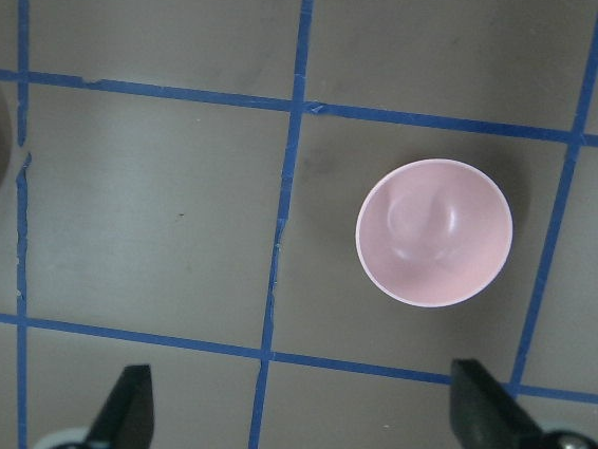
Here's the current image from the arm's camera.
Prompt: I need to line up with the bowl seen at 433,232. How far sideways (m)?
Response: 0.137 m right

Prompt: Teleop check — nudging the hand 0.6 m forward, would it still be short of the bowl seen at 433,232?
Response: nope

